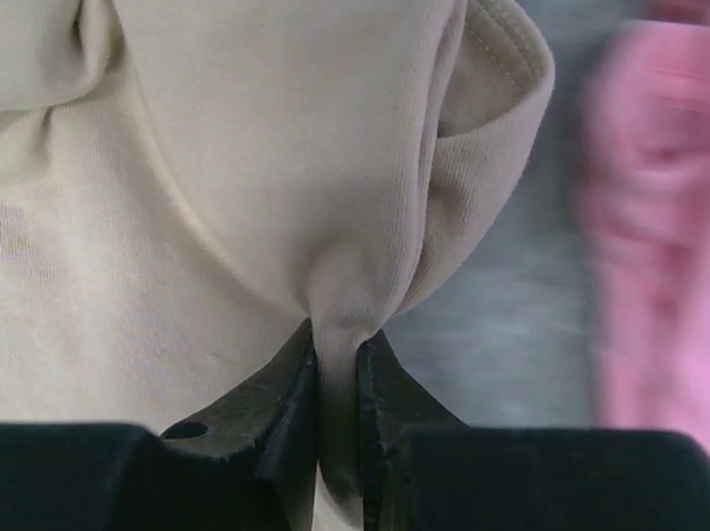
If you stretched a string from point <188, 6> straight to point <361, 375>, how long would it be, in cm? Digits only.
10.5
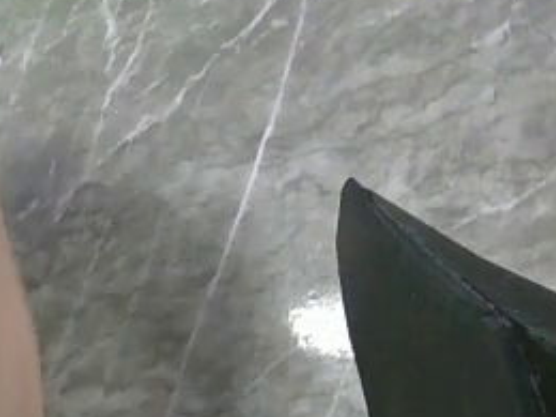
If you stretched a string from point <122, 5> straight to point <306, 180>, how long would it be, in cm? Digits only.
16.5
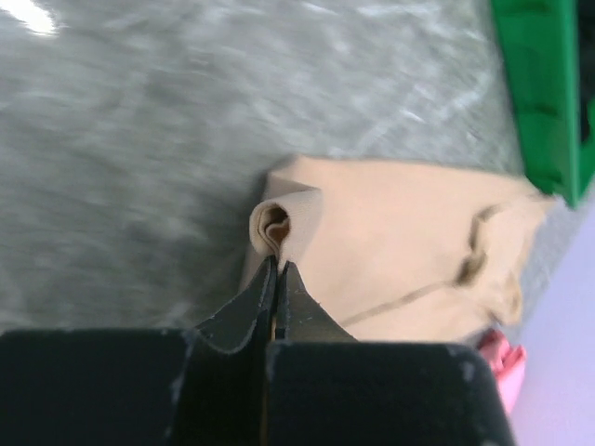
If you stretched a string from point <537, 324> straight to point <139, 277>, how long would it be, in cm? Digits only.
87.0
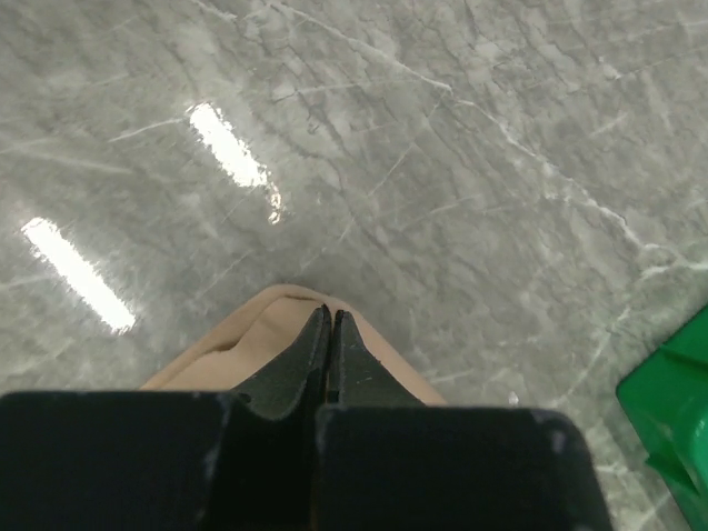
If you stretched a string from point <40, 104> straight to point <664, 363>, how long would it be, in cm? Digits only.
34.6
